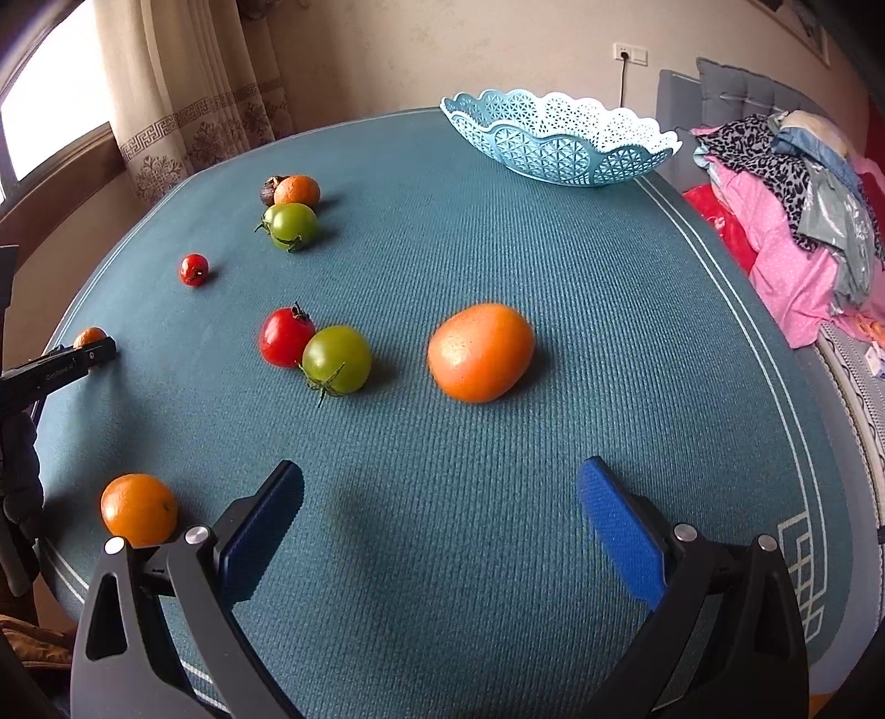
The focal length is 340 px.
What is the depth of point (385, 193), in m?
0.256
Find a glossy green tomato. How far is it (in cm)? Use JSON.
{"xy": [336, 360], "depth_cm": 13.0}
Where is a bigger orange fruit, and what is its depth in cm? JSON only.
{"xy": [480, 350], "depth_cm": 11.8}
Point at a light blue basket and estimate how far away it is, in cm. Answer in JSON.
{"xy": [557, 138], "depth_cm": 16.7}
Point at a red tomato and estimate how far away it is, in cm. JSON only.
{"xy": [287, 331], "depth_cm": 14.5}
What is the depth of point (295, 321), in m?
0.147
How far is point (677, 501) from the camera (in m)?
0.098
